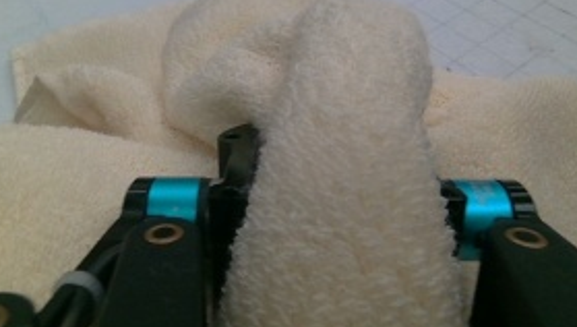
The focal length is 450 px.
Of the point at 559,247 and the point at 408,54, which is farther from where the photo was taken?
the point at 408,54

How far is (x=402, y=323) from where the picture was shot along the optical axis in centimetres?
6.9

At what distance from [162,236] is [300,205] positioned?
24 millimetres

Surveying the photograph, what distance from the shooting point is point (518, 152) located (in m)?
0.156

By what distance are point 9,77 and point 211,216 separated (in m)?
0.213

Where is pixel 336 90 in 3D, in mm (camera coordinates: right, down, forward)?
(10, -16, 96)

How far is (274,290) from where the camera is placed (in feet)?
0.236

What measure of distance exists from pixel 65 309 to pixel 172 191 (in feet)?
0.095

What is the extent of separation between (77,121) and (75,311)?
142mm

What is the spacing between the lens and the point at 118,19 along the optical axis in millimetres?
238

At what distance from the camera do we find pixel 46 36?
0.824ft

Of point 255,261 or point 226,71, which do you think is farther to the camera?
point 226,71

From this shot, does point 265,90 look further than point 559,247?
Yes

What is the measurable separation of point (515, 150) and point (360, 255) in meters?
0.108

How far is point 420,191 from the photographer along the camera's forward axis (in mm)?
83

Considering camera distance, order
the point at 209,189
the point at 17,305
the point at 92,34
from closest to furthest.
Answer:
the point at 17,305, the point at 209,189, the point at 92,34

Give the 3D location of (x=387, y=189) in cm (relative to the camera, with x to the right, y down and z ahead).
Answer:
(1.8, 0.5, 8.1)

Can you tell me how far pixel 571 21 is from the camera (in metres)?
0.247

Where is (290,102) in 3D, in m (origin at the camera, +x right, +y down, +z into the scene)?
(0.000, -0.013, 0.096)

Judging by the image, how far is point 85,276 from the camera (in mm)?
69

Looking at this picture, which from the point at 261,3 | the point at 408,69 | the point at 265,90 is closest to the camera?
the point at 408,69

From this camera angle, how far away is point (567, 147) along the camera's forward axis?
0.156m
